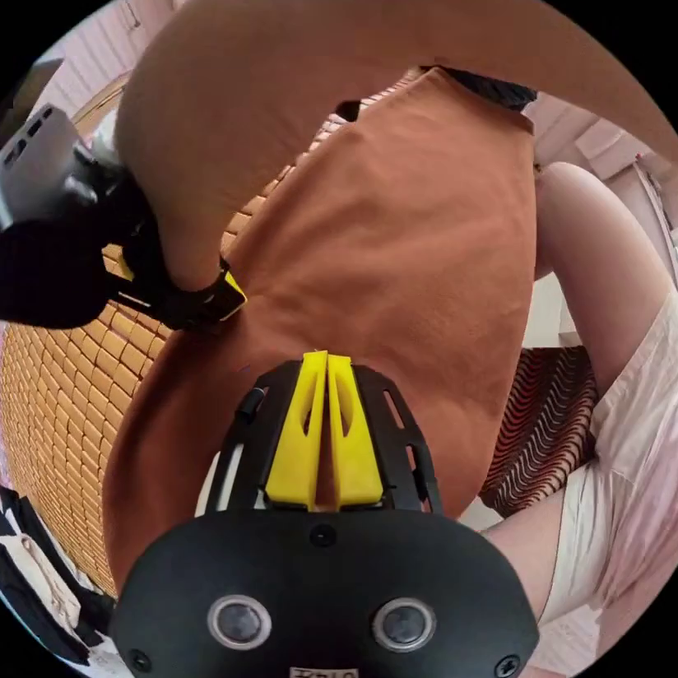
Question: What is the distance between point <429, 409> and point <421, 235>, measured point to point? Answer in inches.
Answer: Approximately 5.7 inches

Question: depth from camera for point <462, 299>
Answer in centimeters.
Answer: Approximately 18.0 centimeters

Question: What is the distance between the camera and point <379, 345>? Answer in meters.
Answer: Approximately 0.174 meters

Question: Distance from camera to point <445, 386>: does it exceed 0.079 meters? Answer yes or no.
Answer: Yes

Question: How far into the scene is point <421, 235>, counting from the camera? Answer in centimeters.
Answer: Approximately 18.3 centimeters

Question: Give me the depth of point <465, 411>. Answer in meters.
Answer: Approximately 0.176 meters

